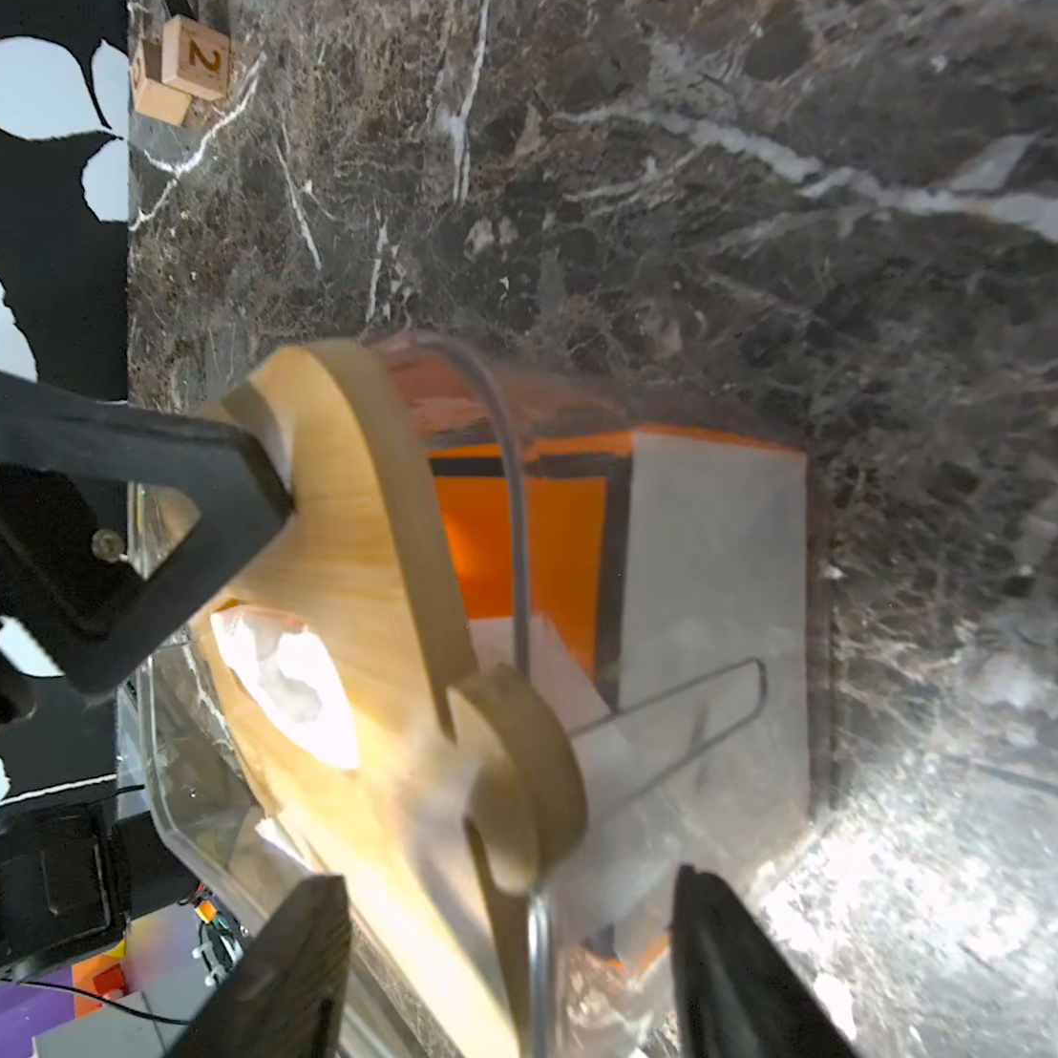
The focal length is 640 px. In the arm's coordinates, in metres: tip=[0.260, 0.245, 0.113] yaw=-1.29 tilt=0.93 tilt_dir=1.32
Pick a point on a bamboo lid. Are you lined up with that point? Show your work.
Bamboo lid: at (358, 537)
Going straight down, the gripper lands at: (504, 898)
Offset right in the image ≈ -0.007 m
Offset up in the image ≈ 0.050 m
Image right, in the arm's axes = (cos(yaw), sin(yaw)) = (cos(-1.29), sin(-1.29)) = (0.277, -0.961)
Image up, in the arm's axes = (-sin(yaw), cos(yaw)) = (0.961, 0.277)
Move = offset right × image right + offset up × image up = -0.007 × (0.277, -0.961) + 0.050 × (0.961, 0.277) = (0.046, 0.021) m
Goal = tip + move = (0.260, 0.245) + (0.046, 0.021) = (0.306, 0.266) m
Distance to move = √(0.046² + 0.021²) = 0.051 m
Lined up (within 0.02 m)? 0.051 ≥ 0.02, so no
